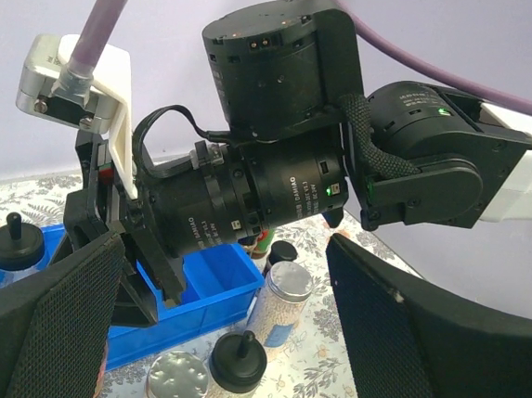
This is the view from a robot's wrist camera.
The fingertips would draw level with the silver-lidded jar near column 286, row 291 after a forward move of 5.2 inches.
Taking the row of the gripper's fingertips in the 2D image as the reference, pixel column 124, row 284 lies below it.
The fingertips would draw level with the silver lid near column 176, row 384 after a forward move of 0.5 inches.
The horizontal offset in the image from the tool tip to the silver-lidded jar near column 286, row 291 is 2.6 inches right.
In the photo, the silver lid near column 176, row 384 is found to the left of the gripper.
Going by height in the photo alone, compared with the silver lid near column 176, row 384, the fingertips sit higher.
